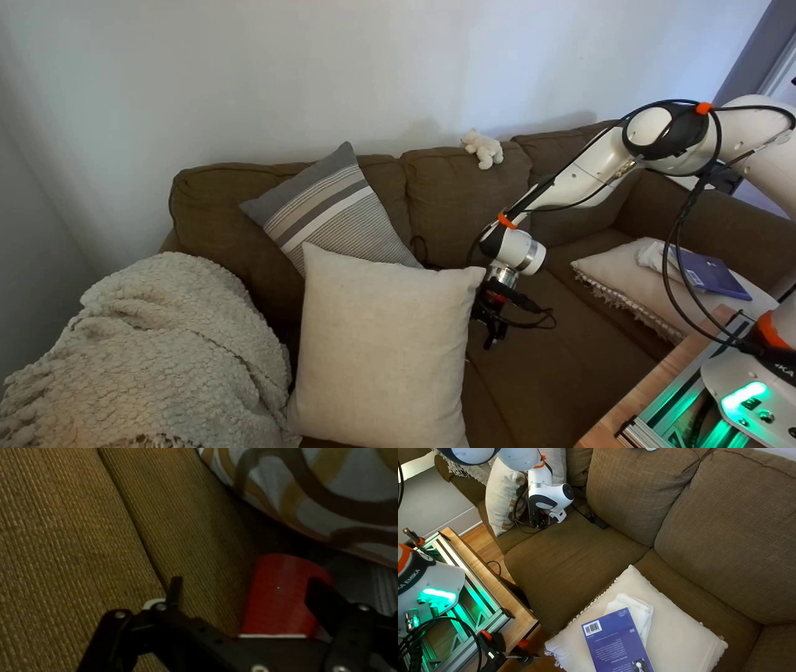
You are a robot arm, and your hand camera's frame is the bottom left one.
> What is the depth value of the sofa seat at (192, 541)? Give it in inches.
10.0in.
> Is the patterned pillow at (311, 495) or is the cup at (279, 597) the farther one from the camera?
The cup.
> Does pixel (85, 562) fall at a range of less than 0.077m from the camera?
Nope.
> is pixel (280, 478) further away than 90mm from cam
Yep.
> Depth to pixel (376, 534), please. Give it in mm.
166mm.
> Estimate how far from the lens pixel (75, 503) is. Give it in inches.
8.1in.
